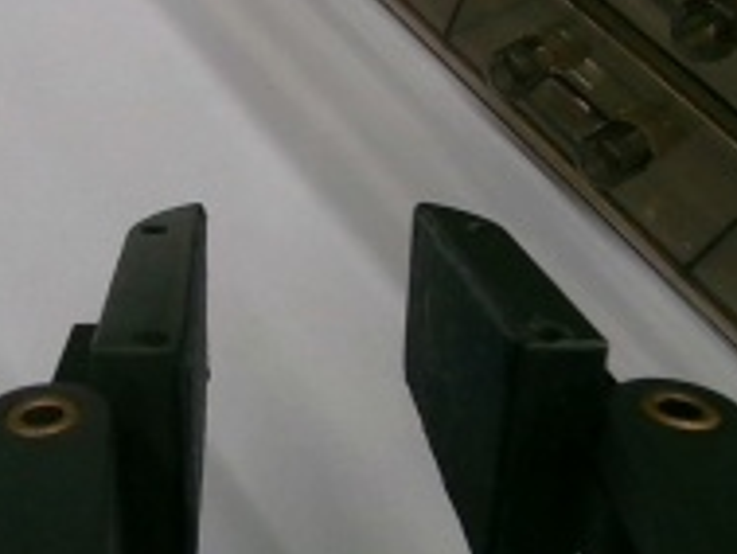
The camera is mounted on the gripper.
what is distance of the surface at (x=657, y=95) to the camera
Estimated at 161 millimetres.

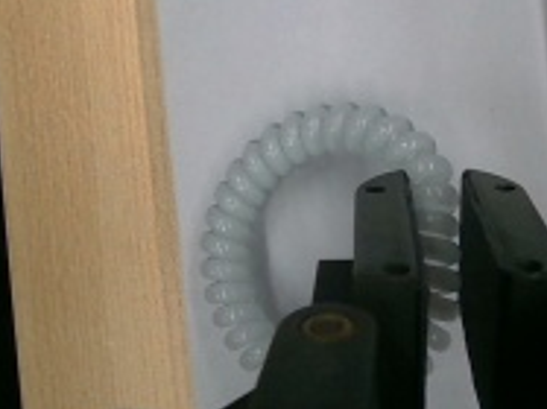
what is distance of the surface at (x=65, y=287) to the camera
Estimated at 158 millimetres.

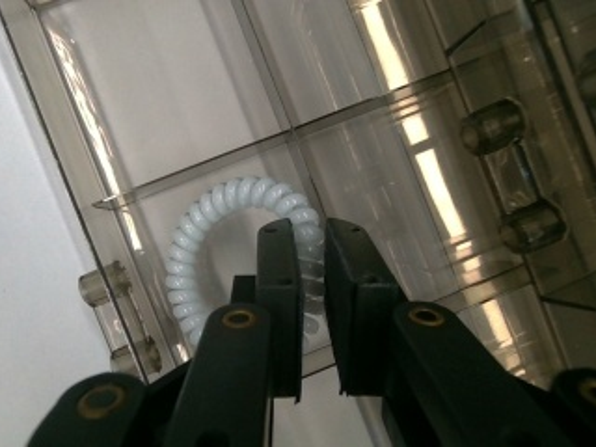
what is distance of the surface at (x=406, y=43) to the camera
Estimated at 149 millimetres.

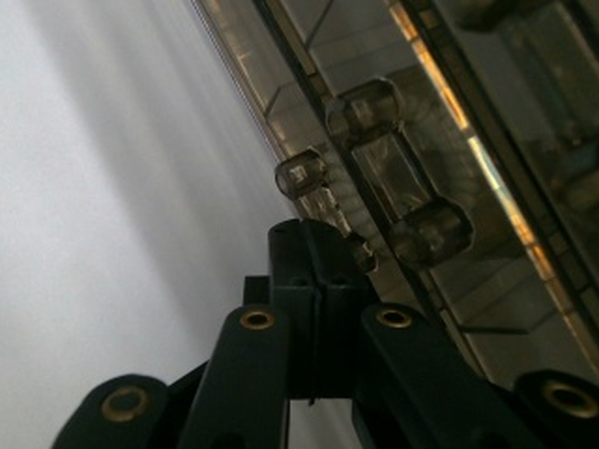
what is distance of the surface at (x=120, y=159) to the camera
Estimated at 112 millimetres.

